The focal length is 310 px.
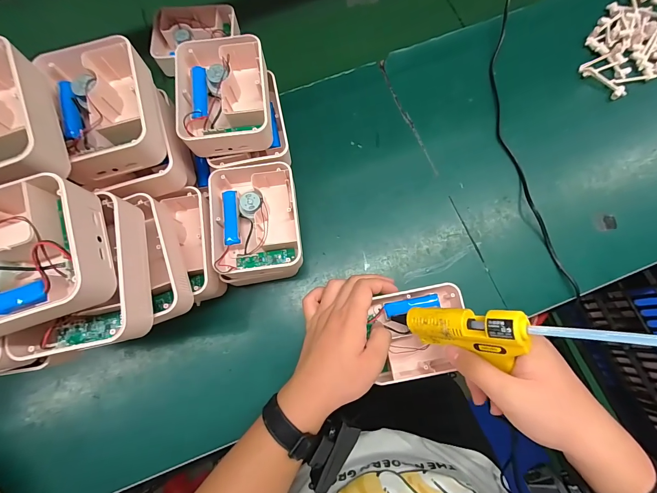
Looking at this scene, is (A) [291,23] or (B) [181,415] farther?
(A) [291,23]

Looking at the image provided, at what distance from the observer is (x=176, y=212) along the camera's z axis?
0.391 meters

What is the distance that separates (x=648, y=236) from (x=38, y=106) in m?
0.703

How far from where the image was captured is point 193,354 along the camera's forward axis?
0.397 meters

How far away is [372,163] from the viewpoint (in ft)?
1.504

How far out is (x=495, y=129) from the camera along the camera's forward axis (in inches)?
18.18

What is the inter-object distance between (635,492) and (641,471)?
17 mm

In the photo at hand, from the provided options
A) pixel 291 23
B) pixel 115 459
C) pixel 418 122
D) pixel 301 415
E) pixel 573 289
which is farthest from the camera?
pixel 291 23

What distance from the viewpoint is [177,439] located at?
0.374 meters

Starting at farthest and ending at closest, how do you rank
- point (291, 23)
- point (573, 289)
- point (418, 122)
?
point (291, 23) → point (418, 122) → point (573, 289)

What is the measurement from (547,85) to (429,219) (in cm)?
28.6

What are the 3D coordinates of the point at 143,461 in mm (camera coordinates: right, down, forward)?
(-219, 255, 369)

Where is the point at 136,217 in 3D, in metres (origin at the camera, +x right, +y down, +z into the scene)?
(-0.177, -0.027, 0.287)

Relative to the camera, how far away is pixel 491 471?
46.8 centimetres

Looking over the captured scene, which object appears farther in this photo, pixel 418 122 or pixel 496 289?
pixel 418 122

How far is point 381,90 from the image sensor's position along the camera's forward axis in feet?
1.586

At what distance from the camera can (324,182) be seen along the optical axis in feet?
1.468

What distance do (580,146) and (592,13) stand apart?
24.4 centimetres

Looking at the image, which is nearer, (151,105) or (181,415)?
(151,105)

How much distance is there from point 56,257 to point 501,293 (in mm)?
469

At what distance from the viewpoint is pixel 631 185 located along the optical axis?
0.441m

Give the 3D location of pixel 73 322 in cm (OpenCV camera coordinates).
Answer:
(-21.8, 6.5, 26.6)

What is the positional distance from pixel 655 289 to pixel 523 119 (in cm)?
34.4
